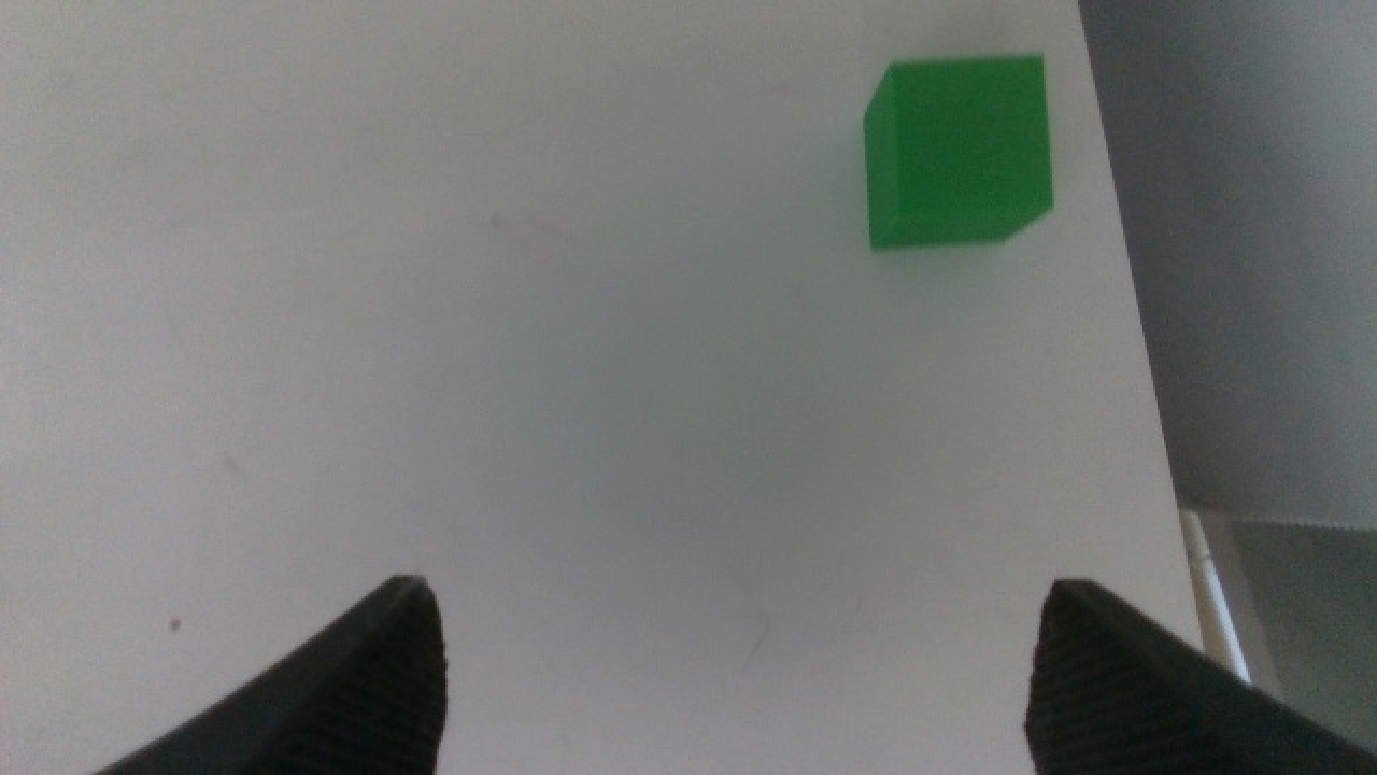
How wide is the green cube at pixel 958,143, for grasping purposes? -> 2.4 inches
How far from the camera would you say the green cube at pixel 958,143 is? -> 12.0 inches
